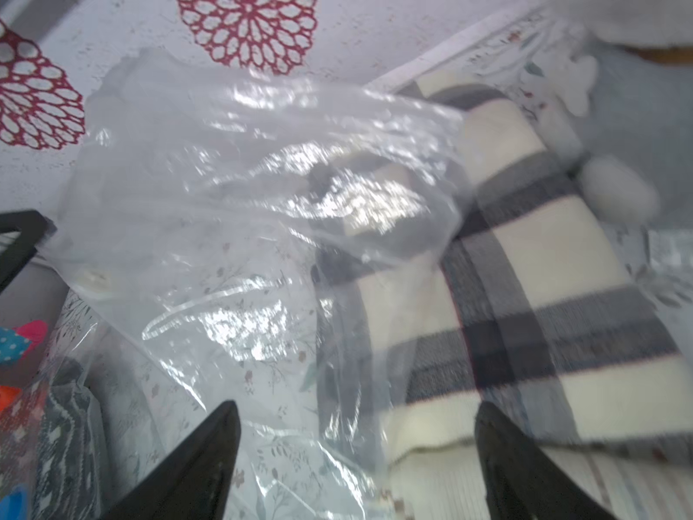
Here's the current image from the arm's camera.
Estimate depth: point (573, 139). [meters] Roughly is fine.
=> 0.21
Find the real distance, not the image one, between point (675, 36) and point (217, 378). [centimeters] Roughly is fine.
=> 48
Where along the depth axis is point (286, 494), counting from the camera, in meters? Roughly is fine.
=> 0.28
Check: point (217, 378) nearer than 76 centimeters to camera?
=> Yep.
